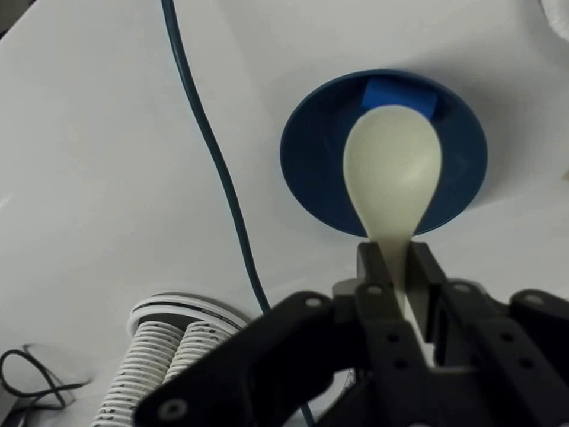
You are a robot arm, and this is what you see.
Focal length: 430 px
depth check: pixel (248, 335) vs pixel (13, 330), which is farther Pixel (13, 330).
what depth is pixel (225, 394) at
Roughly is fine. The depth is 0.09 meters.
how far pixel (248, 335) from pixel (225, 394)
Roughly is fine. Somewhere around 0.02 meters.
Range to pixel (243, 233)? Roughly is fine. That's 0.40 meters.
